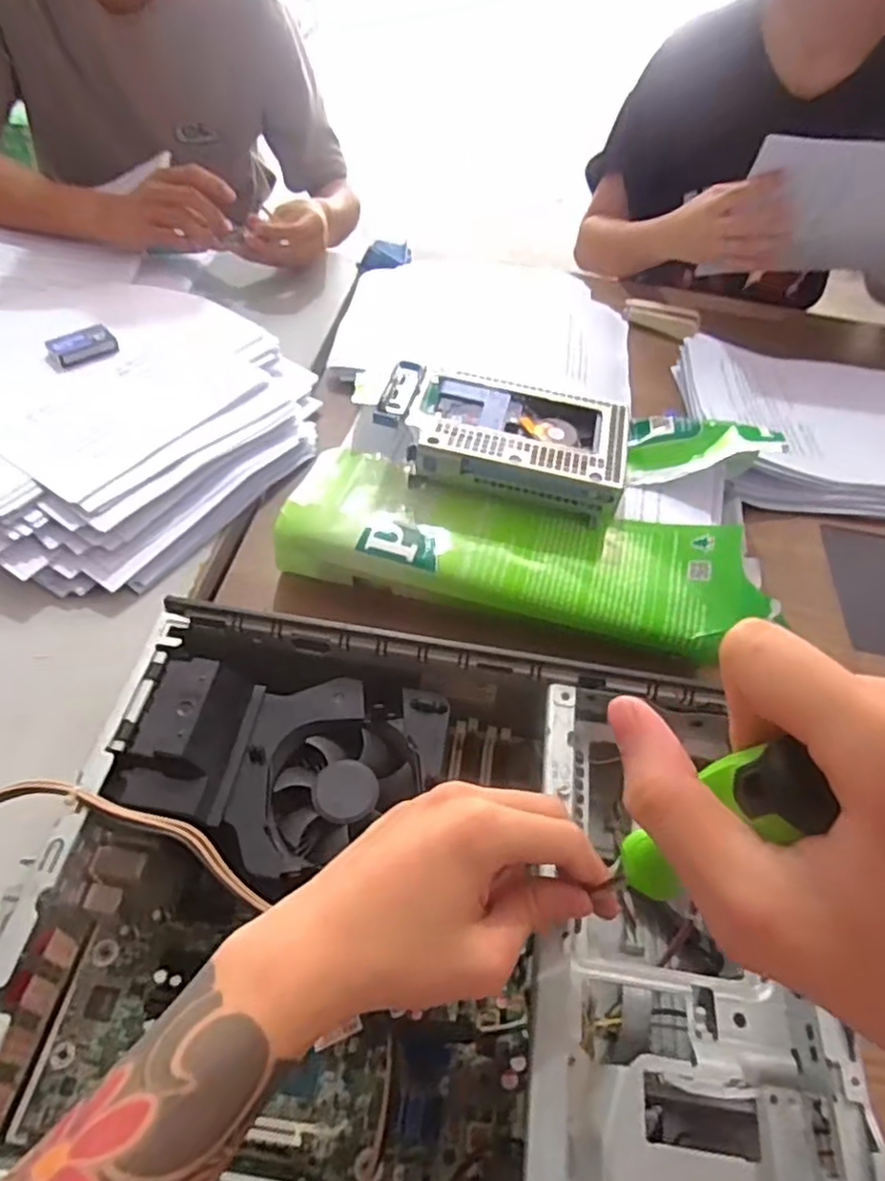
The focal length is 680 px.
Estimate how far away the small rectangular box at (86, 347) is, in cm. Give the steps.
Endpoints: (46, 359), (114, 337)
Real size ≈ 6.2 cm
Apparent size = √((114 − 46)² + (359 − 337)²) = 71 px
Depth = focal length × real size ÷ apparent size = 680 × 6.2 ÷ 71 = 59.4 cm
